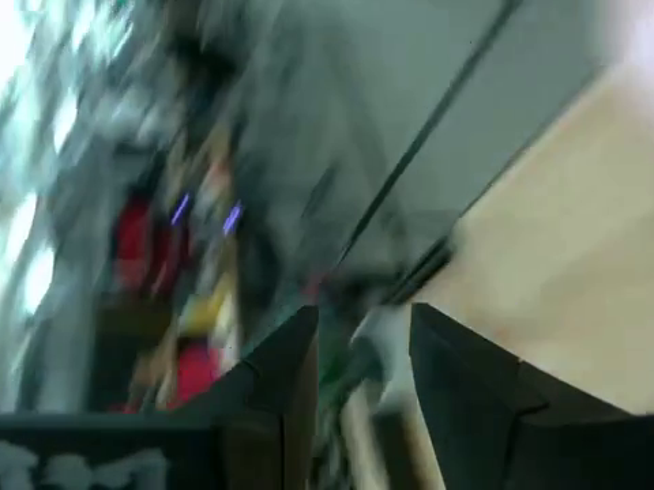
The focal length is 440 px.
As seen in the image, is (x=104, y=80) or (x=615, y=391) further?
(x=104, y=80)

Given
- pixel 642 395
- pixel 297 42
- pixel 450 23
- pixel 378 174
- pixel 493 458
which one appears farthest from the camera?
pixel 297 42

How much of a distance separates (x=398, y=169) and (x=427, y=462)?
1826 mm

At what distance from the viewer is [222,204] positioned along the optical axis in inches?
99.86

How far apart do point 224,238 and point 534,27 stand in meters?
1.729

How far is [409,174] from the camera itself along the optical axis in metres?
2.116

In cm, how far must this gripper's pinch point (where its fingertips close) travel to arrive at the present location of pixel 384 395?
37.3

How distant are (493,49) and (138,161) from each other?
3531 millimetres

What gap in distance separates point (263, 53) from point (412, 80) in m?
2.161

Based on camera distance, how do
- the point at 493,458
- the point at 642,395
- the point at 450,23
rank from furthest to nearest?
the point at 450,23
the point at 642,395
the point at 493,458

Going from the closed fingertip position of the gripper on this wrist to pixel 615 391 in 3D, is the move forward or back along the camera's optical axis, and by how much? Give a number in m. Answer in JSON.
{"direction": "forward", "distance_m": 0.153}

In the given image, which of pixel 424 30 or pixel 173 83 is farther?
pixel 173 83

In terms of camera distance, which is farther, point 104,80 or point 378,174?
point 104,80

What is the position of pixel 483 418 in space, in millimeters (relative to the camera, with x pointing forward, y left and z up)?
(67, -24, -27)

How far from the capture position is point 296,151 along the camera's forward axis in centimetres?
361.8

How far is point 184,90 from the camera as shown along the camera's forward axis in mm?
3653

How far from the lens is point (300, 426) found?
0.073 meters

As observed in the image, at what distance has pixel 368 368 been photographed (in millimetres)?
465

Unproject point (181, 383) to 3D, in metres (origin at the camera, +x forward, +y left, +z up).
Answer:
(2.233, 0.745, -0.709)

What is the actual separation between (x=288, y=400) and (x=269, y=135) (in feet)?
13.655

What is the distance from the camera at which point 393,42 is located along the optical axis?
2265mm

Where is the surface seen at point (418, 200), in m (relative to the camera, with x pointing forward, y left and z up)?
(2.031, -0.420, 0.203)

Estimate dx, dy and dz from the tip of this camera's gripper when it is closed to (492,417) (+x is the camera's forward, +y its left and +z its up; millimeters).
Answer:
(-45, -15, -6)

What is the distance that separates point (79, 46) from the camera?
3.850 meters

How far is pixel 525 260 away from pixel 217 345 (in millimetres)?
2201

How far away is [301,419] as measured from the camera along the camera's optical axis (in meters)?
0.072

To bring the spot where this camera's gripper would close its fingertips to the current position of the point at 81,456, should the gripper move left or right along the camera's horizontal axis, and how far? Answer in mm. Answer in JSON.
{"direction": "left", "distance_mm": 29}
